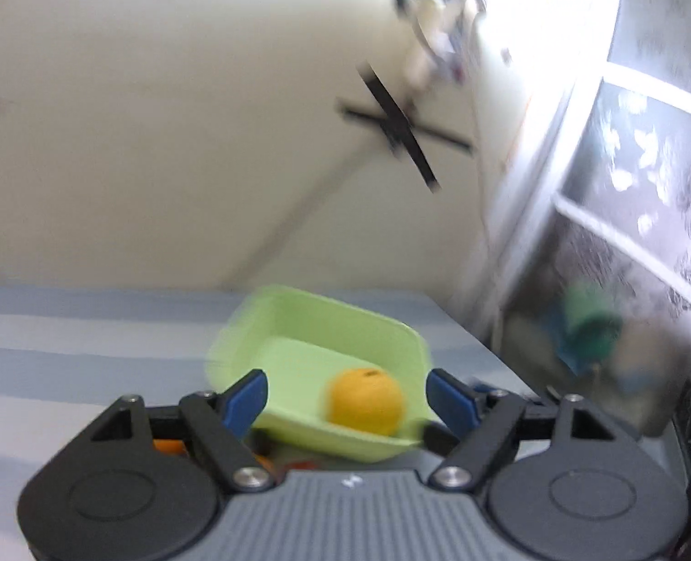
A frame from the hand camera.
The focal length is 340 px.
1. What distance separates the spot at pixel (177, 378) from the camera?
26.6 cm
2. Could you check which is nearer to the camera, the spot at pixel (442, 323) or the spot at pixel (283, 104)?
the spot at pixel (283, 104)
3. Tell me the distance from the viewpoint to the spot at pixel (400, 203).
47.4 cm
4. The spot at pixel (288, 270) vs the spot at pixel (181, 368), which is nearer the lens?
the spot at pixel (181, 368)
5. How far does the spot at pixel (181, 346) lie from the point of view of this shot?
30.4 cm
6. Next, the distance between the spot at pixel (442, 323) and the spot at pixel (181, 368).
38.0 cm
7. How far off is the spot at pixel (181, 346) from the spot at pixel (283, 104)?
27.2 cm
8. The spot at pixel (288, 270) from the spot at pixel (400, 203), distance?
18.2 cm
